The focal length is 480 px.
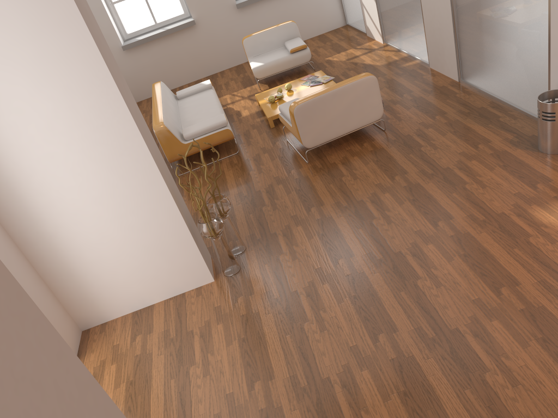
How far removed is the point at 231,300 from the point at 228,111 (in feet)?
13.2

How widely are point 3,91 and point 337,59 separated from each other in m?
5.52

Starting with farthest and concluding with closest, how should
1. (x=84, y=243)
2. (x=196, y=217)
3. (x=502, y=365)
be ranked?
(x=196, y=217) > (x=84, y=243) > (x=502, y=365)

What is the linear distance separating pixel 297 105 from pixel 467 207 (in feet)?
6.08

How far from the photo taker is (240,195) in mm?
4870

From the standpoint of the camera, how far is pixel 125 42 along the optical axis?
8.58m

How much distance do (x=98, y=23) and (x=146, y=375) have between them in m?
6.83

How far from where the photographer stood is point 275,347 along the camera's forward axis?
3104 mm

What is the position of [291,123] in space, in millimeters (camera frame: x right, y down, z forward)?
(129, -902, 5079)

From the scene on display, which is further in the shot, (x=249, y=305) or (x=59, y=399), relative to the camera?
(x=249, y=305)

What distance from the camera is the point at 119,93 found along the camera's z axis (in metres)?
3.00

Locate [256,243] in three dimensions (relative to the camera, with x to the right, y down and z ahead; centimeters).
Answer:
(-19, 29, 411)

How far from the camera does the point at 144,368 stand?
3298 millimetres

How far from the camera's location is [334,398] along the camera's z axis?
105 inches

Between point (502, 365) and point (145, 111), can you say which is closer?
point (502, 365)

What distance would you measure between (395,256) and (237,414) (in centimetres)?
153

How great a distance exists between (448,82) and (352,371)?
4011 millimetres

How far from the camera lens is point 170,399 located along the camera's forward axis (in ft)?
9.87

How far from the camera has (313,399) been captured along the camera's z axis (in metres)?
2.71

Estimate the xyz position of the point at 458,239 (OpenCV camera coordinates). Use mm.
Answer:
(1270, 214, 3417)

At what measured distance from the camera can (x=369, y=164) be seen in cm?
462

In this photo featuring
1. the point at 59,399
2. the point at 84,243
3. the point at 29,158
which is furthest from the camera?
the point at 84,243

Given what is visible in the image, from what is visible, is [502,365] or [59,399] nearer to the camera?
[59,399]
